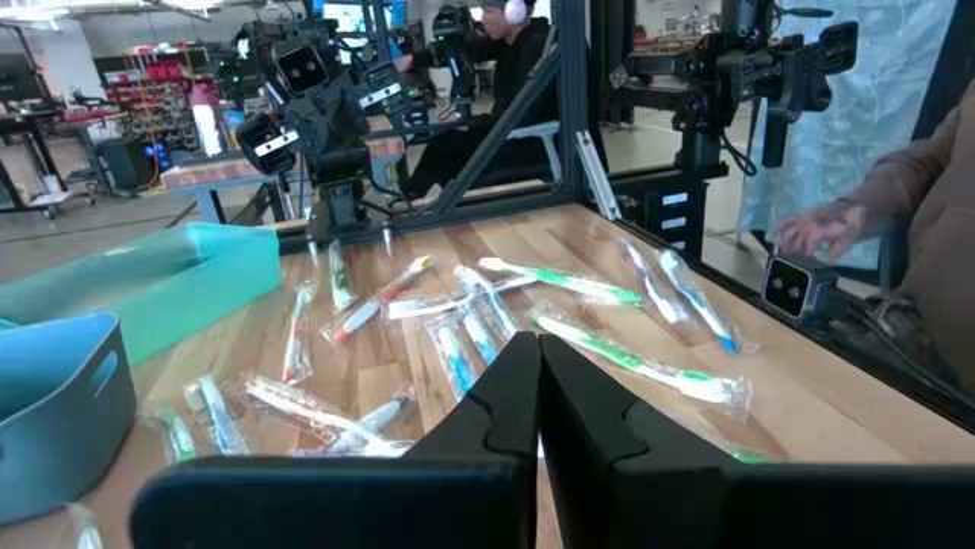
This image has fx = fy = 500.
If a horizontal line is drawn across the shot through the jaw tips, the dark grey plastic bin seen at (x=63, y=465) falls below it.
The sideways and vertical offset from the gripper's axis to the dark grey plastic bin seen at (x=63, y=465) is 11.0 inches to the left and 6.3 inches down.
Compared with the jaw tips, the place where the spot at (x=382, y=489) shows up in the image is lower.
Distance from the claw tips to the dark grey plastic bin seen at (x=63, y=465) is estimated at 14.1 inches.
